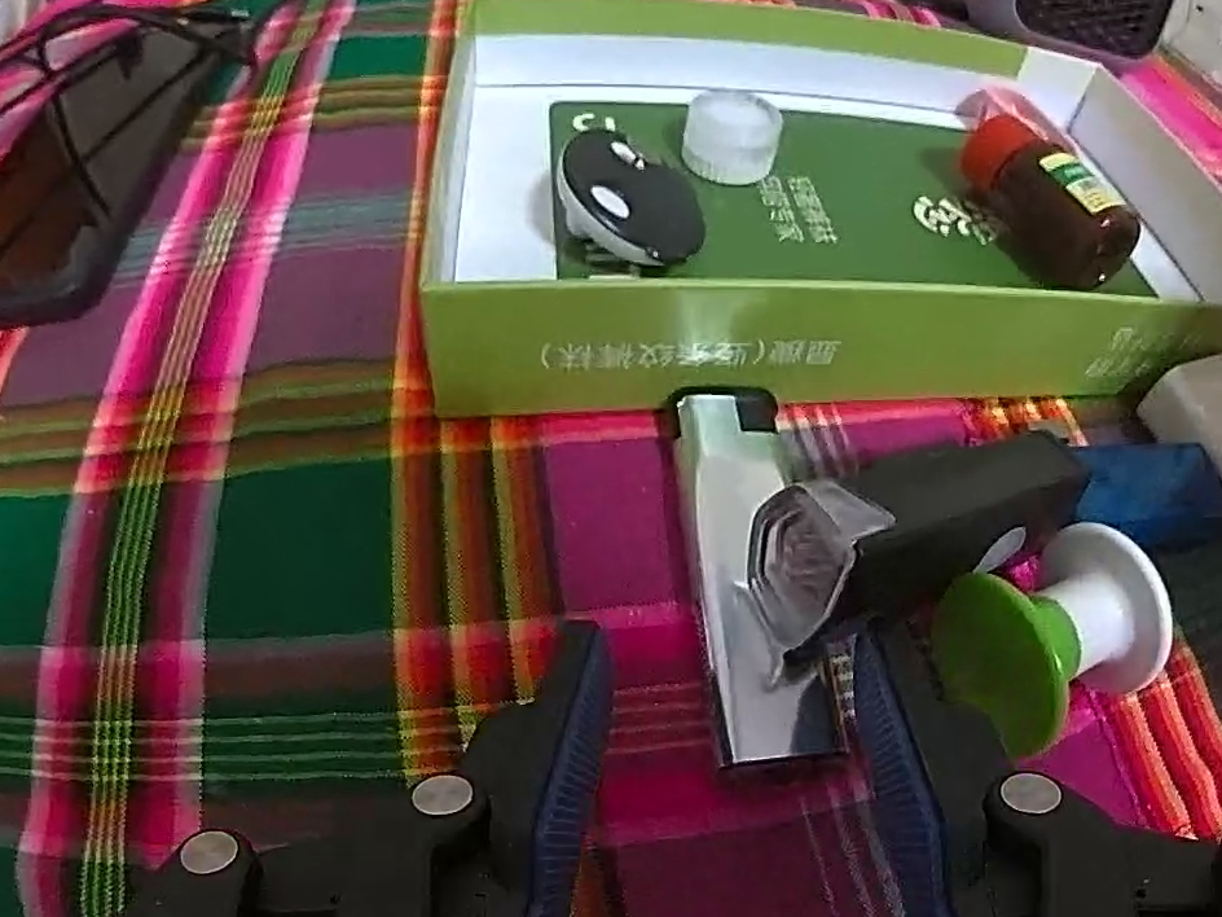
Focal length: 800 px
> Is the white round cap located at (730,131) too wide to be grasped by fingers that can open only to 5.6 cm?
nope
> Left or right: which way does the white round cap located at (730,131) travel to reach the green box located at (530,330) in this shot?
left
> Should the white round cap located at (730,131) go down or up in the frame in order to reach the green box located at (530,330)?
down
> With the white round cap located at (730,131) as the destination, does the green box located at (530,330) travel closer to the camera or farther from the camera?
farther
